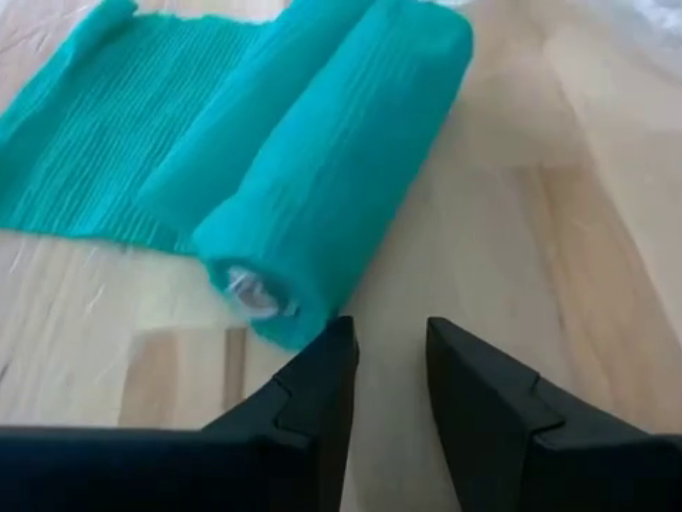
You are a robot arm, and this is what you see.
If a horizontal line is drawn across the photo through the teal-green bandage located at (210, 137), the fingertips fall below it.
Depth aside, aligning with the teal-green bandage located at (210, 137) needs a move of 42 mm left and 45 mm up.
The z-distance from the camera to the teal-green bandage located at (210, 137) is 114 mm.
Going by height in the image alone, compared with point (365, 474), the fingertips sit higher.
